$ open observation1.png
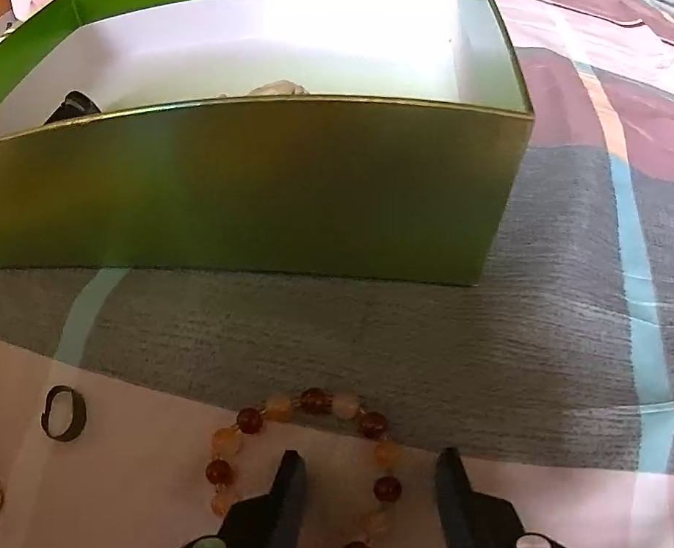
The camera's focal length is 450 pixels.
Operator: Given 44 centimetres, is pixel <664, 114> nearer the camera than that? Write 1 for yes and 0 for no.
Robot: 1
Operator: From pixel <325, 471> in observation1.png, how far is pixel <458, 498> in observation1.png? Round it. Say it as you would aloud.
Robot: Five centimetres
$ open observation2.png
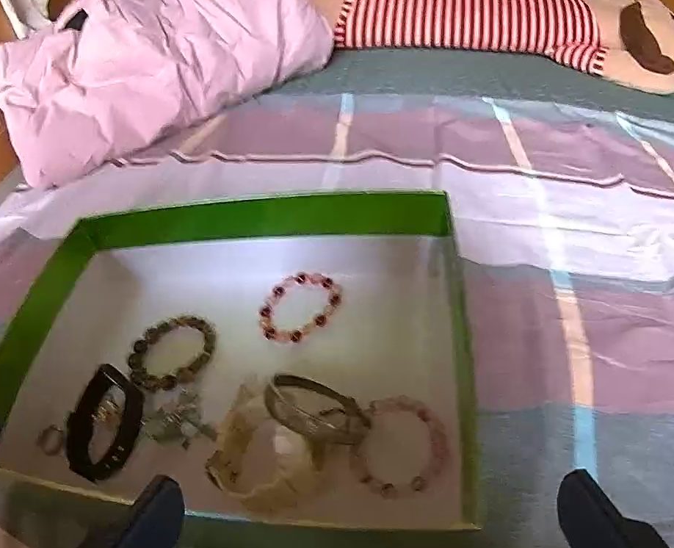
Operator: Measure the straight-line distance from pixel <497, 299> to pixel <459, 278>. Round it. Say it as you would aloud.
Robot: Ten centimetres
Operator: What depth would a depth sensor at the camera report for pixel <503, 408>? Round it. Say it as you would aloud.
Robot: Twenty-four centimetres
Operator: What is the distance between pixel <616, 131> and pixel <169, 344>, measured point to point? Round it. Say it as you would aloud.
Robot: Fifty-eight centimetres
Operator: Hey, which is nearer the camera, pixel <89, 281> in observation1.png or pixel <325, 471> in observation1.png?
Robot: Pixel <325, 471> in observation1.png
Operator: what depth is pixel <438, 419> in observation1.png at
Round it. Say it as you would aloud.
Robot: Thirteen centimetres
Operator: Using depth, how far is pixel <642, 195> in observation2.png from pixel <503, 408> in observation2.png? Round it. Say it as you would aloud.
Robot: Thirty-two centimetres
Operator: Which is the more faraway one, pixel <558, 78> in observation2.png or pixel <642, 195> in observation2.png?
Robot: Pixel <558, 78> in observation2.png
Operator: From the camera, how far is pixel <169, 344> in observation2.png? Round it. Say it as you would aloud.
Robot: Thirty centimetres
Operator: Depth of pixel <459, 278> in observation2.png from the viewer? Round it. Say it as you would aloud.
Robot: Twenty-two centimetres
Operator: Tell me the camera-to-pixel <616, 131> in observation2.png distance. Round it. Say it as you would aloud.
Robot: Fifty-one centimetres
